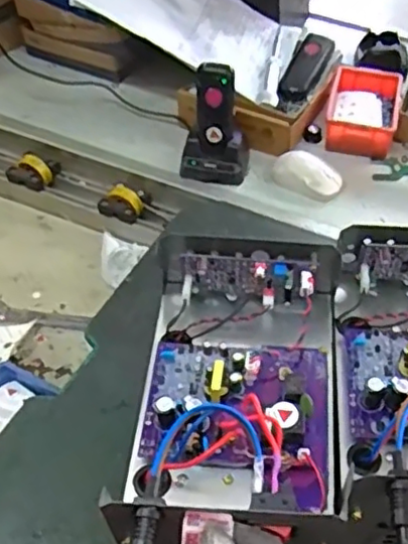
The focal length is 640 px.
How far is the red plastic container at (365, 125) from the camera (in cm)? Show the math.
Edge pixels: (370, 68), (355, 155)
Physical span ≈ 12.9 cm
Span in the image = √((370 − 355)² + (155 − 68)²) = 88 px
Distance = focal length × physical span ÷ span in the image = 640 × 12.9 ÷ 88 = 93.8 cm
